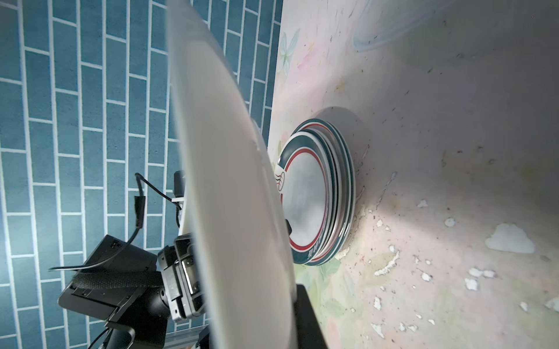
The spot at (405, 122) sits 188 millimeters from the camera.
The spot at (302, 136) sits 268 millimeters from the camera.
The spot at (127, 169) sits 486 millimeters from the camera.
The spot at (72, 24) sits 407 millimeters from the camera.
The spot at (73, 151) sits 442 millimeters from the camera.
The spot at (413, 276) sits 174 millimeters from the camera.
